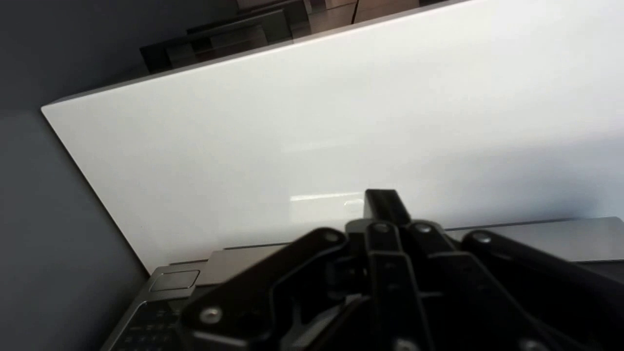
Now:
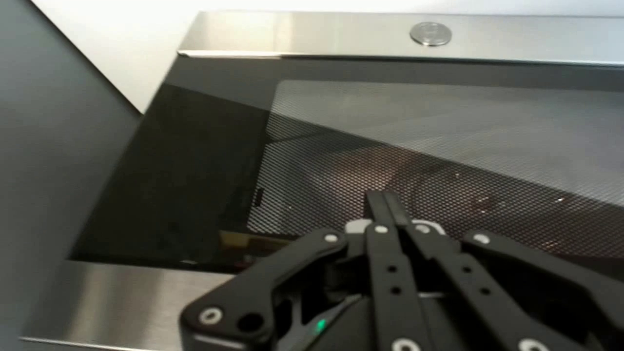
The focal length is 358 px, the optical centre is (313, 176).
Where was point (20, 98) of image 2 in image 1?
[34, 223]
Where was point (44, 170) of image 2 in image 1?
[32, 285]
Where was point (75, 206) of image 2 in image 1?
[47, 321]
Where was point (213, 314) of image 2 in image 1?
on the gripper
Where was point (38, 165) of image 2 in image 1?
[29, 280]
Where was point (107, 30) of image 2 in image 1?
[119, 177]
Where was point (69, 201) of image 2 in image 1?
[43, 315]
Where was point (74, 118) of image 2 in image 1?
[71, 241]
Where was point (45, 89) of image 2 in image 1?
[55, 217]
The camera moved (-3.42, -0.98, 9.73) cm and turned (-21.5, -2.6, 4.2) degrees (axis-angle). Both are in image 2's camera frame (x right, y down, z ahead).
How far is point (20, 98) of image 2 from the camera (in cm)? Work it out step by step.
Match in image 1: (34, 223)
Lens distortion: small
Without the rotation = (34, 223) rotated by (21.5, 2.6, -4.2) degrees = (56, 107)
Disparity in x = 56 - 20 = 36 px
Pixels from centre = 56 - 313 = -257 px
Depth = (focal length * move right - pixels from centre * move ahead) / disparity = (358 * (-3.42) - (-257) * 9.73) / 36 = (-1224.36 - (-2500.61)) / 36 = 1276.25 / 36 = 35.5 cm
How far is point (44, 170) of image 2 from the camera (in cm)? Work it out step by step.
Match in image 1: (32, 285)
Lens distortion: small
Without the rotation = (32, 285) rotated by (21.5, 2.6, -4.2) degrees = (73, 164)
Disparity in x = 73 - 44 = 29 px
Pixels from centre = 73 - 313 = -240 px
Depth = (focal length * move right - pixels from centre * move ahead) / disparity = (358 * (-3.42) - (-240) * 9.73) / 29 = (-1224.36 - (-2335.2)) / 29 = 1110.84 / 29 = 38.3 cm
